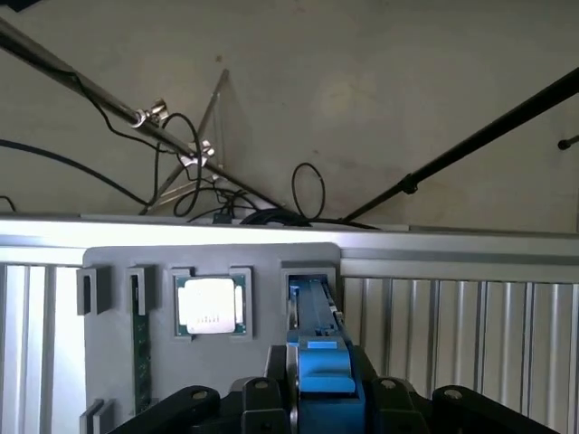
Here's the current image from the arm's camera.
Question: Quick one: depth of pixel (227,418)? (Unit: centimetres) Just the number.
Answer: 10

Question: Need the farther of pixel (392,290) and pixel (398,16) from the camera.
Answer: pixel (398,16)

Question: please estimate depth for pixel (89,210)
(Unit: centimetres) Just the number.
Answer: 111

Question: Which one is more distant from the lens: pixel (235,236) or pixel (488,416)?
Answer: pixel (235,236)

Question: depth of pixel (141,88)
(Unit: centimetres) Just the number.
Answer: 111

